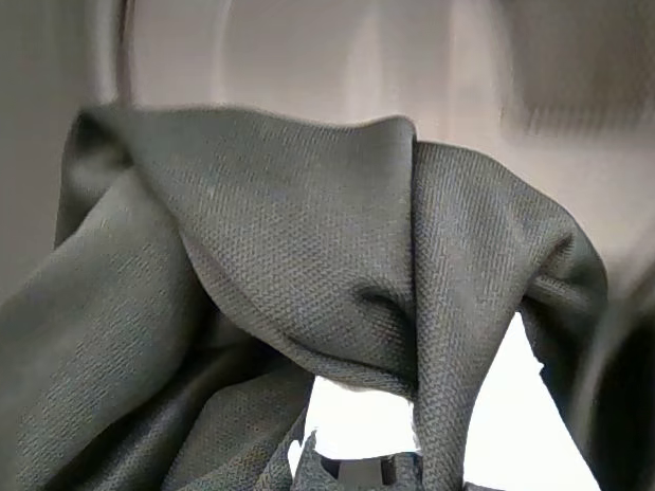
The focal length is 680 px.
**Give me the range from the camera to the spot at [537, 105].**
The spot at [537, 105] sits about 68.7 centimeters away.

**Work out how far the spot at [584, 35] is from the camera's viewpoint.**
65.7 centimeters.

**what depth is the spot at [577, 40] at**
Somewhere near 66.0 centimeters.

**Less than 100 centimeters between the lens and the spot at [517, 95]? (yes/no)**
yes

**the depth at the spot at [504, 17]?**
Looks like 67.5 centimeters.

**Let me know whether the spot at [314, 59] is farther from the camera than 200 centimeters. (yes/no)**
no

